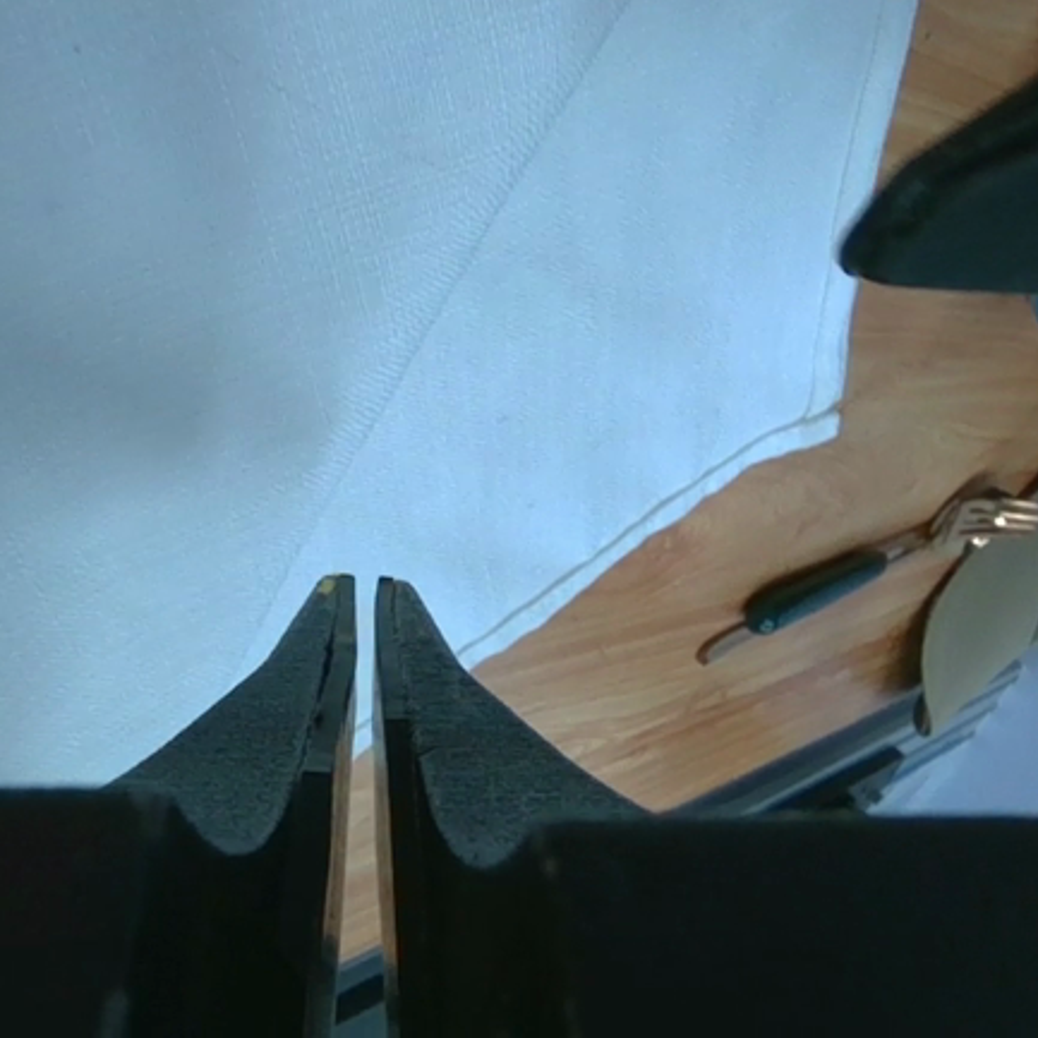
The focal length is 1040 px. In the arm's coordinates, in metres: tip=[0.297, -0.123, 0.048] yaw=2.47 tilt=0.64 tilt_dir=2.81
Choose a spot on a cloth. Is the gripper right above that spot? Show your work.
Cloth: at (123, 257)
Going straight down, the gripper lands at: (219, 448)
Offset right in the picture ≈ -0.013 m
Offset up in the picture ≈ 0.040 m
Picture right, in the arm's axes = (cos(yaw), sin(yaw)) = (cos(2.47), sin(2.47)) = (-0.783, 0.622)
Picture up, in the arm's axes = (-sin(yaw), cos(yaw)) = (-0.622, -0.783)
Move = offset right × picture right + offset up × picture up = -0.013 × (-0.783, 0.622) + 0.040 × (-0.622, -0.783) = (-0.015, -0.039) m
Target = tip + move = (0.297, -0.123) + (-0.015, -0.039) = (0.282, -0.162) m
Length of the move = √((-0.015)² + (-0.039)²) = 0.042 m
Lined up (within 0.02 m)? 0.042 ≥ 0.02, so no
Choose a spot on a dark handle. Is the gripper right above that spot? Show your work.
Dark handle: at (804, 593)
Going straight down, the gripper lands at: (219, 448)
Offset right in the picture ≈ 0.229 m
Offset up in the picture ≈ -0.166 m
Picture right, in the arm's axes = (cos(yaw), sin(yaw)) = (cos(2.47), sin(2.47)) = (-0.783, 0.622)
Picture up, in the arm's axes = (-sin(yaw), cos(yaw)) = (-0.622, -0.783)
Move = offset right × picture right + offset up × picture up = 0.229 × (-0.783, 0.622) + (-0.166) × (-0.622, -0.783) = (-0.076, 0.272) m
Target = tip + move = (0.297, -0.123) + (-0.076, 0.272) = (0.221, 0.149) m
Length of the move = √((-0.076)² + 0.272²) = 0.282 m
Lined up (within 0.02 m)? 0.282 ≥ 0.02, so no
